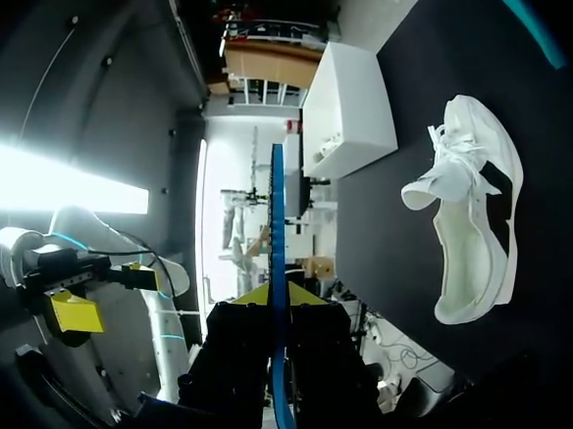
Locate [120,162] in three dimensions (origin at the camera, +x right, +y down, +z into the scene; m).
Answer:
(-2.572, -0.800, 2.386)

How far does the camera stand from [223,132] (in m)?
4.637

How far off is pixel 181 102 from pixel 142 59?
194.8 cm

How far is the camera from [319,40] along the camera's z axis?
2.392 meters

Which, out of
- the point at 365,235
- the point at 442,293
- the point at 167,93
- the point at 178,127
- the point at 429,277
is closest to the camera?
the point at 442,293

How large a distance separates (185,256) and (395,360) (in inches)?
180.85

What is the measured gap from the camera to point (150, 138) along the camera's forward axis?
3210 millimetres

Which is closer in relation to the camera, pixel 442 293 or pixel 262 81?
pixel 442 293

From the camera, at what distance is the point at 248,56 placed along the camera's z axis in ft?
8.264

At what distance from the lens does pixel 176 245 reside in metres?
4.373

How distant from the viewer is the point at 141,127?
281.7 centimetres

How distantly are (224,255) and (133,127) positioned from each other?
9.621 feet

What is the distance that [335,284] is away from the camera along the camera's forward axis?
227.8cm

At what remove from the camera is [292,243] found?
3.797 meters

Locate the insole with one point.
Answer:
(276,233)

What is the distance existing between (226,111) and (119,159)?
3045 millimetres

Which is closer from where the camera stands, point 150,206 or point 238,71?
point 238,71

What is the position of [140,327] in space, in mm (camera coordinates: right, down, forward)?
(-2583, 2063, 2630)
